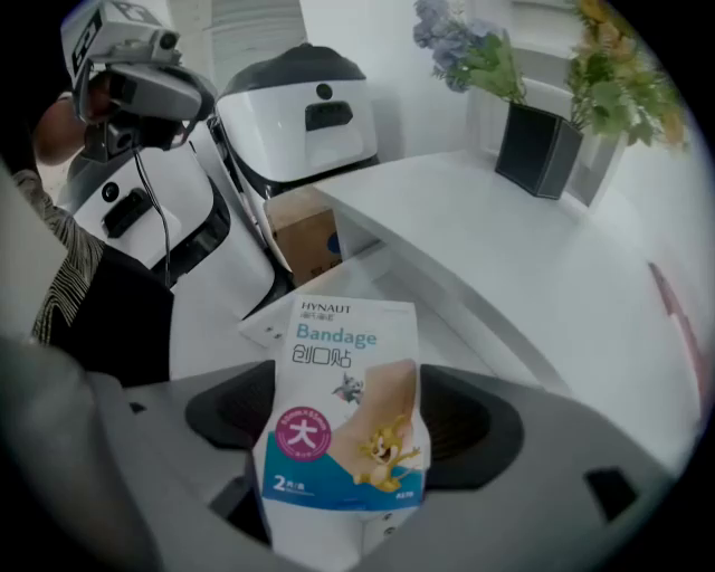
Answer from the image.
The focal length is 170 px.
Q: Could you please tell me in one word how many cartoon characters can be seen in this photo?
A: Two
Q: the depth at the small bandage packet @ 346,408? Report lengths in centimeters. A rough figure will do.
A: 8
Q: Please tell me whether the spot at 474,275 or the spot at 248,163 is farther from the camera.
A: spot at 248,163
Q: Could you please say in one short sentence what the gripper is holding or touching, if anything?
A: The gripper is holding a white and blue bandage packet.
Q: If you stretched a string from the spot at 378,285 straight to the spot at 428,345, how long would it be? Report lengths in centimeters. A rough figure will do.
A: 14
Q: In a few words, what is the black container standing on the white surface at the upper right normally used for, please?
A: Holding flowers or plants
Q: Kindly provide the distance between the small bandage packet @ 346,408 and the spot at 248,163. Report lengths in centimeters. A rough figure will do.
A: 65
